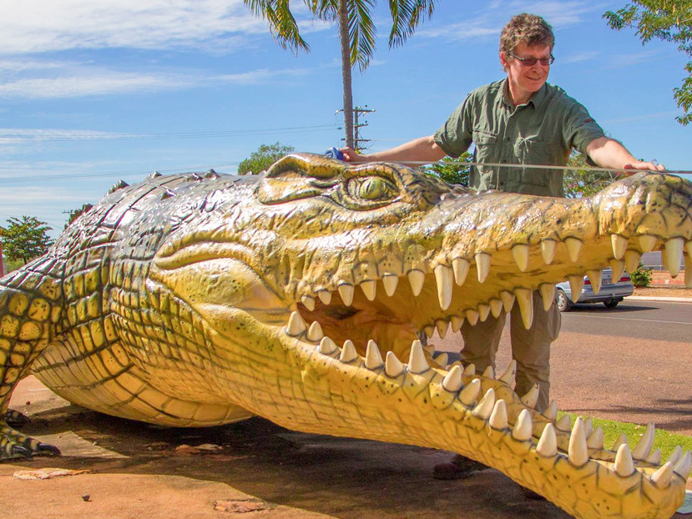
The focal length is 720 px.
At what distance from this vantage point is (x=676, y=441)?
479cm

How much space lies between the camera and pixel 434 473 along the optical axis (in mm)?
3528

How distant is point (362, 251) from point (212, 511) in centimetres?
125

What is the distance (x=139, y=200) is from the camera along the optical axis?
402 cm

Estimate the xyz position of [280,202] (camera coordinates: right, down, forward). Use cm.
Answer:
(-29, -25, 315)

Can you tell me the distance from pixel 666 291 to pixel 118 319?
22257mm

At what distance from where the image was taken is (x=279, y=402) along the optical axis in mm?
2934

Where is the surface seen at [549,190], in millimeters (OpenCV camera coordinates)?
(1077, -364, 3773)

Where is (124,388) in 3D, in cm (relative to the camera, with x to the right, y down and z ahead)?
(-116, 67, 376)

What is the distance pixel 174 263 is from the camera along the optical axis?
10.9 feet

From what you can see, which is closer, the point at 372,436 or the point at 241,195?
the point at 372,436

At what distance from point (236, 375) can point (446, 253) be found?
42.4 inches

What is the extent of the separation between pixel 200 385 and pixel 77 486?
0.74 metres

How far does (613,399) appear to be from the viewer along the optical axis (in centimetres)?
676

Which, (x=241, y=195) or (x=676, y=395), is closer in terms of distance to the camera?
(x=241, y=195)

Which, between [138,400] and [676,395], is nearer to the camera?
[138,400]

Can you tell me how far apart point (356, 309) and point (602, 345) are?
8.18 m

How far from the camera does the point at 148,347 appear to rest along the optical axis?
3.42 meters

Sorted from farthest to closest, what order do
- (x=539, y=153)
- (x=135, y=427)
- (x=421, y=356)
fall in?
(x=135, y=427)
(x=539, y=153)
(x=421, y=356)

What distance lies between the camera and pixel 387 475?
11.8 feet

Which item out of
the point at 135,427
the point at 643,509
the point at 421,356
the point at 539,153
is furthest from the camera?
the point at 135,427

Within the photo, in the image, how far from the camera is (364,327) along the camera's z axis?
348 centimetres

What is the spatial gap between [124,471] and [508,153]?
2622 millimetres
